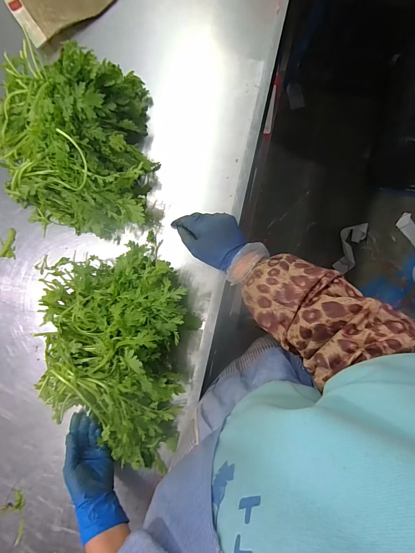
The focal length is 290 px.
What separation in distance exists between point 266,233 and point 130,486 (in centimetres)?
106.2

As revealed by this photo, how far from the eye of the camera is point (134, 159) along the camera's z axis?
479 millimetres

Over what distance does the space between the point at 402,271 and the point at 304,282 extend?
1.085 metres

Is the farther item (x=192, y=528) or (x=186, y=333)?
(x=186, y=333)

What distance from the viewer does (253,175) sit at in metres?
1.112

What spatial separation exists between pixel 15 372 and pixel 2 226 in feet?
0.950

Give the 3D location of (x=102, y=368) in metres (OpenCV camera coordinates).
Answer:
(-0.176, 0.155, 0.474)

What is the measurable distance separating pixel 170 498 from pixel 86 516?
0.240m

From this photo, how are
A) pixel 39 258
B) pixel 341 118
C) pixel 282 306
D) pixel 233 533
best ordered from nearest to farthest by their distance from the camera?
pixel 233 533 < pixel 282 306 < pixel 39 258 < pixel 341 118

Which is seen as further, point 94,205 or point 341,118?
point 341,118

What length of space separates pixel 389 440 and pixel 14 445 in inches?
24.52

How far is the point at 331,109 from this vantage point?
48.31 inches

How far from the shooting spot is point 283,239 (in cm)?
129.3

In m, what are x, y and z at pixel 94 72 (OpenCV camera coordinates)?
(-0.167, -0.303, 0.428)

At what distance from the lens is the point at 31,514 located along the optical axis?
1.662 ft

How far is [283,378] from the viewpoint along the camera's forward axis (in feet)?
1.302

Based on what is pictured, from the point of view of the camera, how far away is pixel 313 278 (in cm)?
36.3

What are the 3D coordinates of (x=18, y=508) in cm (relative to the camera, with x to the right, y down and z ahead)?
(-34.3, 42.2, 50.7)

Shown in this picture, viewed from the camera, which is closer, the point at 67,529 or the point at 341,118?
the point at 67,529

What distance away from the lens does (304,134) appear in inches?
53.25

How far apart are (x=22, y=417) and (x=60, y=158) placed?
0.465 meters

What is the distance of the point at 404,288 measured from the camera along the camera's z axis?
1.190m

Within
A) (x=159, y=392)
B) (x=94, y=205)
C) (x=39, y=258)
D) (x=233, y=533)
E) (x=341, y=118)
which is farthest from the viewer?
(x=341, y=118)
